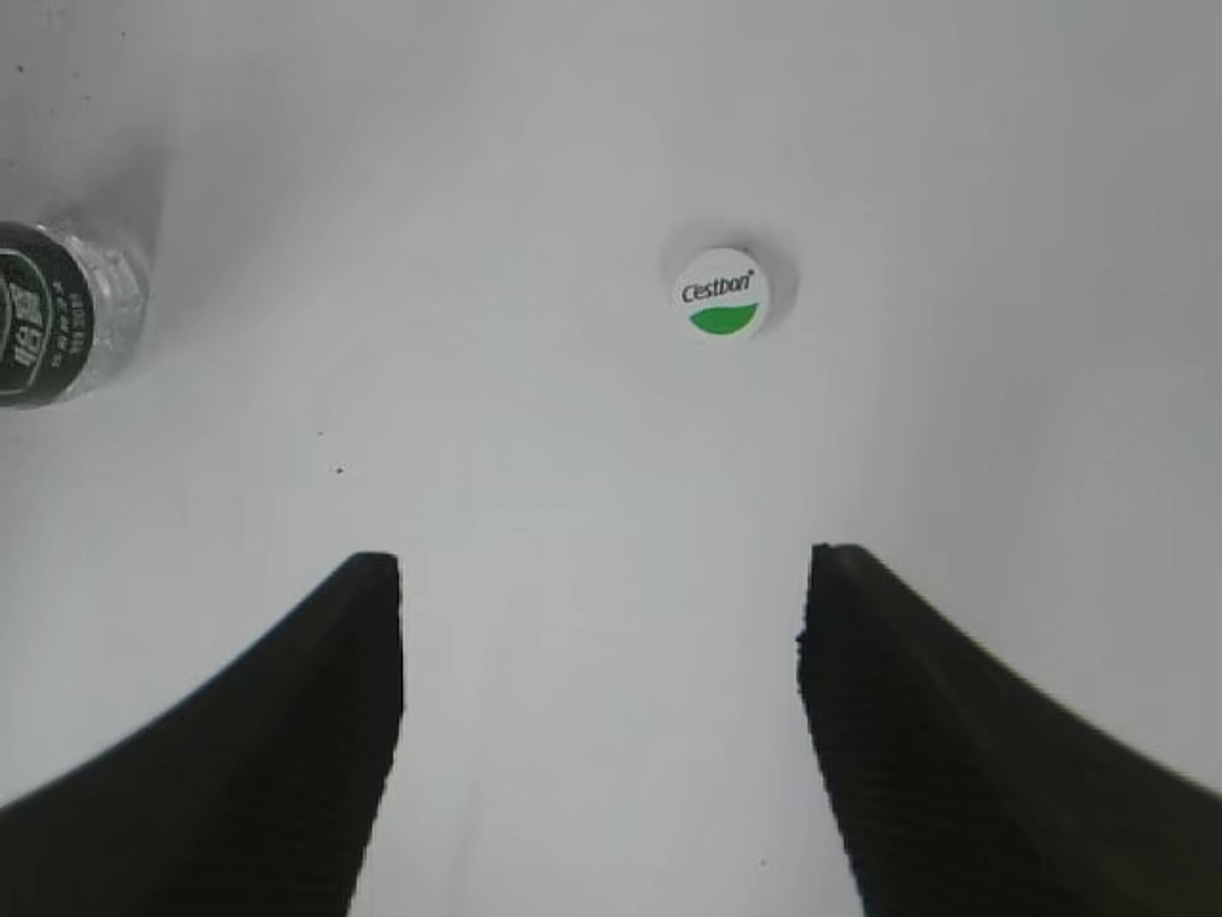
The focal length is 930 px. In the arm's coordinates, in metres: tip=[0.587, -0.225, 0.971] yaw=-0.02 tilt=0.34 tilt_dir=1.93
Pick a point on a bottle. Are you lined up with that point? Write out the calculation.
Bottle: pixel (73, 285)
Where the gripper would land: (669, 436)
Offset right in the image ≈ -0.175 m
Offset up in the image ≈ 0.049 m
Image right, in the arm's axes = (cos(yaw), sin(yaw)) = (cos(-0.02), sin(-0.02)) = (1.000, -0.020)
Image up, in the arm's axes = (-sin(yaw), cos(yaw)) = (0.020, 1.000)
Move = offset right × image right + offset up × image up = -0.175 × (1.000, -0.020) + 0.049 × (0.020, 1.000) = (-0.174, 0.053) m
New position = tip + move = (0.587, -0.225) + (-0.174, 0.053) = (0.413, -0.172) m
Distance to move = √((-0.174)² + 0.053²) = 0.182 m
Lined up (within 0.02 m)? 0.182 ≥ 0.02, so no
